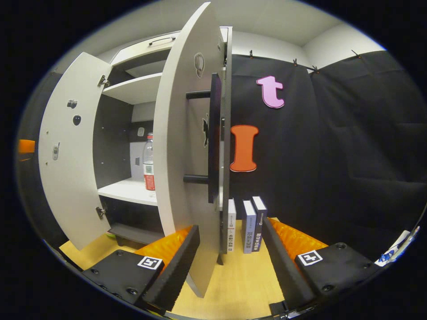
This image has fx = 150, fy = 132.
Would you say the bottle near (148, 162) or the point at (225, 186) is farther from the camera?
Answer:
The farther one is the bottle near (148, 162).
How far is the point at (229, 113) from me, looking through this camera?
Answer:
I'd estimate 36.0 cm.
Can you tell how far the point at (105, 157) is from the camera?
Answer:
It's 49.7 cm away.
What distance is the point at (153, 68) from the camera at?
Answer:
The camera is 51.5 cm from the point at (153, 68).
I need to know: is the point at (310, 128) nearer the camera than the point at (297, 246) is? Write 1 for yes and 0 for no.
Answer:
0
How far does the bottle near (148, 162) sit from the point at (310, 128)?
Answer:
About 102.3 cm apart.
